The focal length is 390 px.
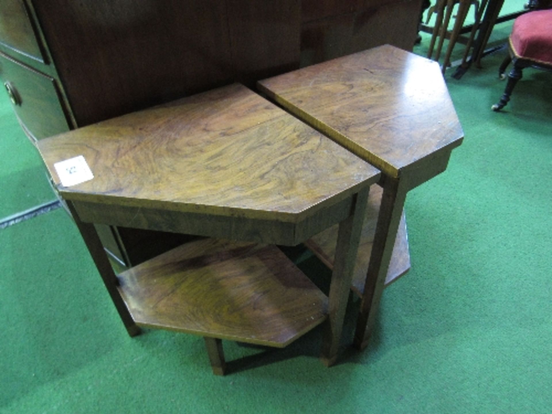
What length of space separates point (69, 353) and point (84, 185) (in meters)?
0.69

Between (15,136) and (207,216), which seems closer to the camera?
(207,216)

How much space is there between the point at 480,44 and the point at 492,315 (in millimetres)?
2130

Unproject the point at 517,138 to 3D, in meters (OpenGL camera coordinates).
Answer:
(1.28, 0.37, -2.10)

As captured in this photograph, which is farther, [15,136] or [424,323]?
[15,136]

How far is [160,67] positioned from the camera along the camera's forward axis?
3.45 ft

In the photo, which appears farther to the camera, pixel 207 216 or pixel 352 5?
pixel 352 5

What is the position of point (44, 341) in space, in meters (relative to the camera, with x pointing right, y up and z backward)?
(-0.73, -0.42, -1.23)

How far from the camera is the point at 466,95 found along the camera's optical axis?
2492 millimetres

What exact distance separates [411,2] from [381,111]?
2.72ft

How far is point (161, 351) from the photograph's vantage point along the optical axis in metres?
1.20

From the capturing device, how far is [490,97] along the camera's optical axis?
8.05ft

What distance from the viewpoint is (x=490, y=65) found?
283cm

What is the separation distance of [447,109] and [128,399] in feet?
3.77

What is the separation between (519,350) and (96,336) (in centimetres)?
131

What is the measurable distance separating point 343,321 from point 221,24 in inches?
37.4

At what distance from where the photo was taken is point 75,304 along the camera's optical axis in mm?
1333

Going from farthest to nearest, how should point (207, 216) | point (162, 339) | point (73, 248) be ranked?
point (73, 248) → point (162, 339) → point (207, 216)

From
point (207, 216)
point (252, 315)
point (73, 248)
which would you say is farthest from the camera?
point (73, 248)

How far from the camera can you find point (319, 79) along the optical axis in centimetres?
114

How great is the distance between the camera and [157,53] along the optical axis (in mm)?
1027

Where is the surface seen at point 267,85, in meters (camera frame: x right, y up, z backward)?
(-0.02, 0.34, -1.12)

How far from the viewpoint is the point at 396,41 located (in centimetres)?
161
